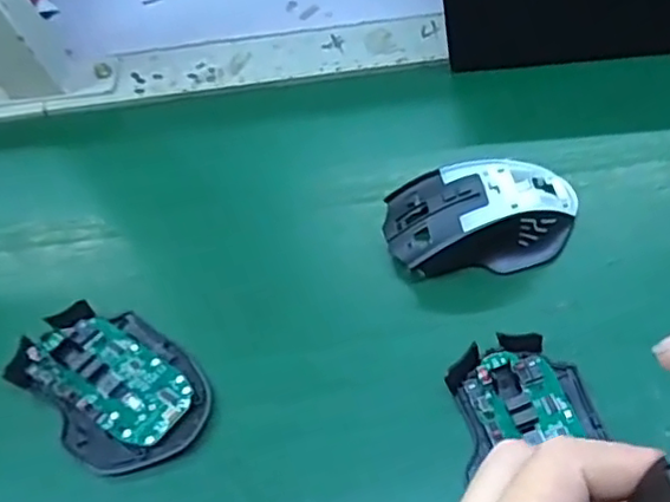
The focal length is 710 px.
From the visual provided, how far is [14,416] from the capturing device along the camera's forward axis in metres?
0.421

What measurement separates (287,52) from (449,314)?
256 mm

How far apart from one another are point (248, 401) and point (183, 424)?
0.035 meters

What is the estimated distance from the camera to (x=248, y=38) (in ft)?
1.906

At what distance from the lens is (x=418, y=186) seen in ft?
1.423

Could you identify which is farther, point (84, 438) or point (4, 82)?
point (4, 82)

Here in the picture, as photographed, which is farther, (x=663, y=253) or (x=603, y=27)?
(x=603, y=27)

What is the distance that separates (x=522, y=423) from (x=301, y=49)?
34.2 centimetres

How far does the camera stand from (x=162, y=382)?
40.8 cm

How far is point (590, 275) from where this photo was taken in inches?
15.41

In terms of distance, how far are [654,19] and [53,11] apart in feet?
1.506

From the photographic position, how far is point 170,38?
23.60 inches

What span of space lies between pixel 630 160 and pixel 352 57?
22.0cm

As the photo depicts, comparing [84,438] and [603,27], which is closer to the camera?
[84,438]

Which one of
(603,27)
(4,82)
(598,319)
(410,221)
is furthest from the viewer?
(4,82)

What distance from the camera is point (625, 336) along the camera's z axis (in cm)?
36.2

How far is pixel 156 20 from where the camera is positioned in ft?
2.023

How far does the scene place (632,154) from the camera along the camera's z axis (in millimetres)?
440

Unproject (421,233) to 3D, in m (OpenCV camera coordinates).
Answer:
(0.052, -0.010, 0.413)

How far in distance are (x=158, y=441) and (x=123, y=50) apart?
0.329 m

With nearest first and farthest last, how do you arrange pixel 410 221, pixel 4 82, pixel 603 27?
pixel 410 221 < pixel 603 27 < pixel 4 82

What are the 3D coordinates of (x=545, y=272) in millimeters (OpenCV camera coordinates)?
(124, 12, 402)

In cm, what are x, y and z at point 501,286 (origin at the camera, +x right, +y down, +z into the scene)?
(9.8, 2.0, 40.6)
